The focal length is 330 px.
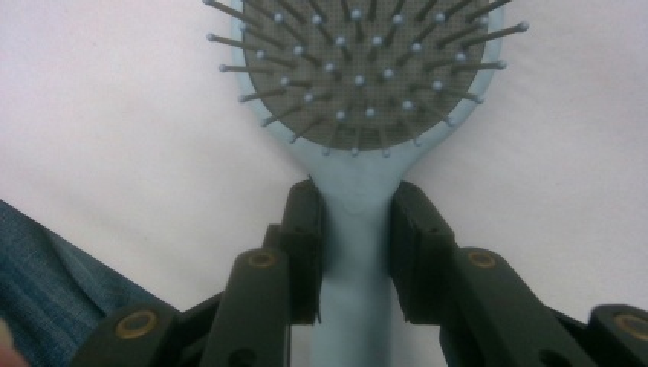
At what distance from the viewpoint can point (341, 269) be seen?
8.9 cm

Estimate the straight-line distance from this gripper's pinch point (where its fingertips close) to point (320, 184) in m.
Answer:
0.027

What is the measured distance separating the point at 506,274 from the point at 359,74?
0.053 m

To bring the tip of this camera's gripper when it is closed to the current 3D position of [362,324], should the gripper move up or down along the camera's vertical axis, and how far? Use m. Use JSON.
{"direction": "down", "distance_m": 0.030}

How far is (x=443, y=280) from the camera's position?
7.4 centimetres

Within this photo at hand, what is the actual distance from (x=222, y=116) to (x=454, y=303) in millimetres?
91

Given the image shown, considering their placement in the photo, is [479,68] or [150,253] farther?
[150,253]

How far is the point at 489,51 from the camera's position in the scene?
0.076m

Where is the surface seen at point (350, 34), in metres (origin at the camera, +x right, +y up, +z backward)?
(0.007, 0.035, -0.077)

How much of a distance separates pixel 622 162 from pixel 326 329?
107 mm

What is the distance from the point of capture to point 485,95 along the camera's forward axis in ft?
0.350

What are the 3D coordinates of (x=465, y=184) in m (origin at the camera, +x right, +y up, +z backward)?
(0.047, 0.000, -0.110)

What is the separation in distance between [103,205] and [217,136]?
5.1 centimetres

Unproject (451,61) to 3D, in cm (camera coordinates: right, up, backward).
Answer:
(2.9, 2.8, -7.5)

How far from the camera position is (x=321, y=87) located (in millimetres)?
81

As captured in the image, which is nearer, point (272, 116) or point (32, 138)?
point (272, 116)

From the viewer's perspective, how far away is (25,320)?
7.77 inches

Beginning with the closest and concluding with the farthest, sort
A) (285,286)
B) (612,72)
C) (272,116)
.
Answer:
(285,286) → (272,116) → (612,72)

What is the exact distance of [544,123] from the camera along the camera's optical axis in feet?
0.350

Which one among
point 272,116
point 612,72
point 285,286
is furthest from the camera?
point 612,72

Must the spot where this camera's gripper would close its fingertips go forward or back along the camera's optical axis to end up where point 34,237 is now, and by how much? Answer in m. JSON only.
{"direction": "forward", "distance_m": 0.078}

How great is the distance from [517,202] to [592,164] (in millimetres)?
26

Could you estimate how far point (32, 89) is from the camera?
0.119 metres

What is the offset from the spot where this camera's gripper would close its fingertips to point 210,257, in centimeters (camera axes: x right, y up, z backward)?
(-5.0, -1.9, -0.9)

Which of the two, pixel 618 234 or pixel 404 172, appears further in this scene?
pixel 618 234

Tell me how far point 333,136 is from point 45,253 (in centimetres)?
20.4

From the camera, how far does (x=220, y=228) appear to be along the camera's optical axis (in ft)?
0.394
